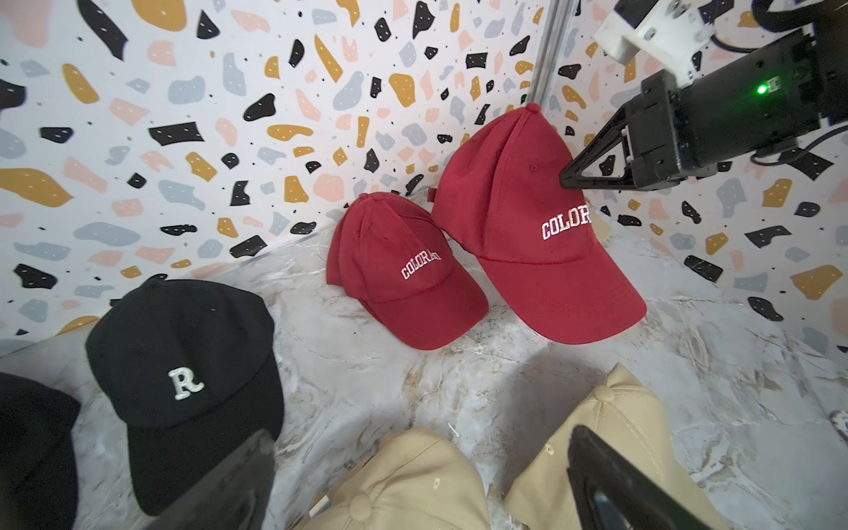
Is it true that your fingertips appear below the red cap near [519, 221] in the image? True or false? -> True.
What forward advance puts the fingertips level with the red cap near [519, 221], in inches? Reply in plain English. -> The red cap near [519, 221] lies ahead of the gripper tips, along the gripper axis, by 9.1 inches.
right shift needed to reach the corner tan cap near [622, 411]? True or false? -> true
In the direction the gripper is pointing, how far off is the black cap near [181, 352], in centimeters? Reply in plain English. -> The remaining forward travel before the fingers are even with the black cap near [181, 352] is 18.9 centimeters.
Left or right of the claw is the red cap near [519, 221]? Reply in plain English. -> To bring the tool in line with the red cap near [519, 221], nudge it right.
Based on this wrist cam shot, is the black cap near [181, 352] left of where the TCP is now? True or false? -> true
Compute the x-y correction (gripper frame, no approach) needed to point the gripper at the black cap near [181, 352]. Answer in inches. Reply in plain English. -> The alignment correction needed for the black cap near [181, 352] in gripper coordinates is 10.1 inches left and 5.0 inches down.
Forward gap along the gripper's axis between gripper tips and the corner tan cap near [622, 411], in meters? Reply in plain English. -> The axial distance from the jaws to the corner tan cap near [622, 411] is 0.116 meters.
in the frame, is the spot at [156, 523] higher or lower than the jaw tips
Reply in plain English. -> The spot at [156, 523] is lower in the frame.
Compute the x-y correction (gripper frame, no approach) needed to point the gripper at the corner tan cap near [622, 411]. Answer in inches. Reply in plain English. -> The sideways and vertical offset from the gripper's axis to the corner tan cap near [622, 411] is 7.0 inches right and 4.9 inches down.
